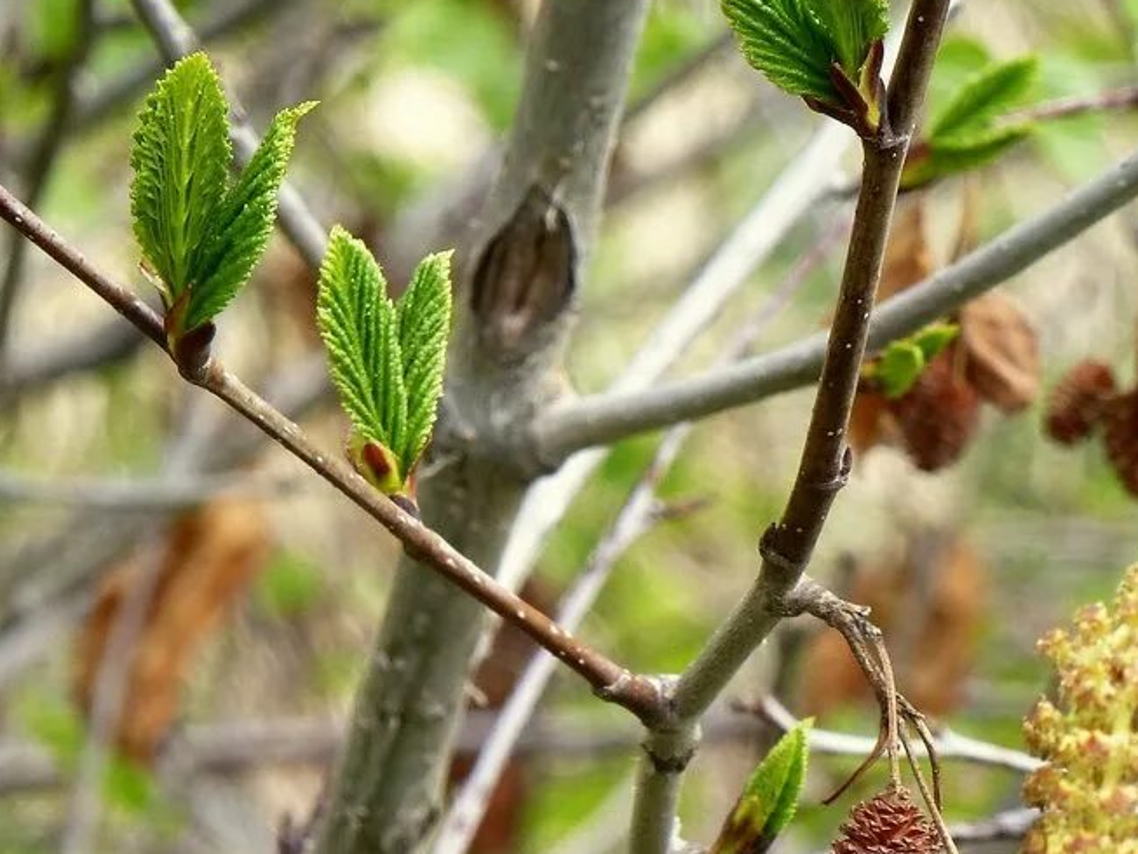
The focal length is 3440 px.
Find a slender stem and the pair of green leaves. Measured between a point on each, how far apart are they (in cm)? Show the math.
Slender stem: pixel (309, 454), depth ≈ 24.7 cm
Pair of green leaves: pixel (203, 192), depth ≈ 24.5 cm
Offset across the image ≈ 2.0 cm
Depth offset = 24.7 - 24.5 = 0.2 cm
Straight-line distance = sqrt(offset across the image^2 + depth offset^2) = sqrt(2.0^2 + 0.2^2) = 2.0 cm
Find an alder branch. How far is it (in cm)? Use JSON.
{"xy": [1044, 223], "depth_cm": 29.7}
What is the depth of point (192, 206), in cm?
24.5
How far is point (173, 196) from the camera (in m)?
0.244
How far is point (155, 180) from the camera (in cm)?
24.4
